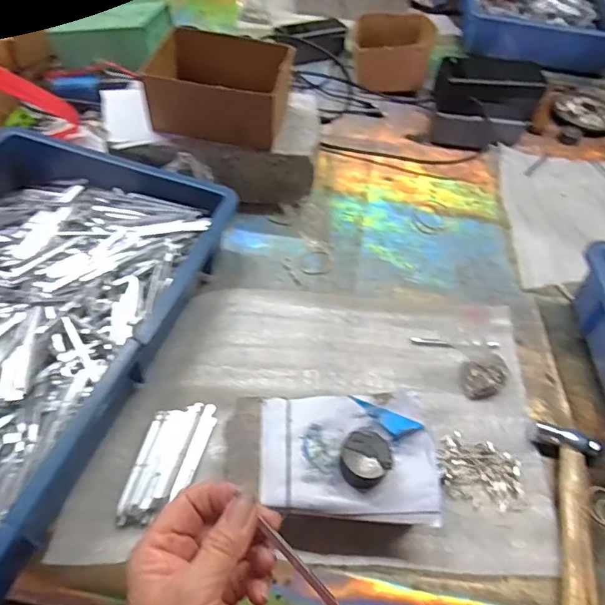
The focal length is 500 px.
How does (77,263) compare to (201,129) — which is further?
(201,129)

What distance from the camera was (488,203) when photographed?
66.4 centimetres

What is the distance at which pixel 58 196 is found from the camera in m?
0.540

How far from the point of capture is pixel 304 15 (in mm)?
971

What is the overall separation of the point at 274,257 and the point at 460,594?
1.211 ft

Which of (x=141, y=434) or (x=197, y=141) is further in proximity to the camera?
(x=197, y=141)

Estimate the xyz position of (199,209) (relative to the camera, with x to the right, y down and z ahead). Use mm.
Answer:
(-111, -101, 540)

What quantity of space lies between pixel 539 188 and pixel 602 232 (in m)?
0.100

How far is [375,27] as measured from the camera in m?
0.825

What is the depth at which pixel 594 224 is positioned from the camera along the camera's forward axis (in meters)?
0.636

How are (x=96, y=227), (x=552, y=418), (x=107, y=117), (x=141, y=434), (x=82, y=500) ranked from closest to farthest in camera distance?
(x=82, y=500)
(x=141, y=434)
(x=552, y=418)
(x=96, y=227)
(x=107, y=117)

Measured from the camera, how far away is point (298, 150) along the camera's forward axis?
0.575m

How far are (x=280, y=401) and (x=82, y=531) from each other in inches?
7.01

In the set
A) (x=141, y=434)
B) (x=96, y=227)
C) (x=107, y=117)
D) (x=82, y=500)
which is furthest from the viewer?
(x=107, y=117)

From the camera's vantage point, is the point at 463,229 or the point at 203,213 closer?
the point at 203,213

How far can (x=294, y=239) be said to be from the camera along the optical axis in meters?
0.589

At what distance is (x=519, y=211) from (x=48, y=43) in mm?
675

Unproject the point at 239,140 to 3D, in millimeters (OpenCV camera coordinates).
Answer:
(-70, -181, 556)

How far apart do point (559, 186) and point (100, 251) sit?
597 millimetres

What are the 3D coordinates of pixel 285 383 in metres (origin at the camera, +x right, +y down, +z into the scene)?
(-0.016, 0.076, 0.465)

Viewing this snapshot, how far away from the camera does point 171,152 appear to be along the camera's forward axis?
0.561m

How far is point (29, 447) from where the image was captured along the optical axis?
1.283 feet

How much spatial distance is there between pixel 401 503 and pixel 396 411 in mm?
71
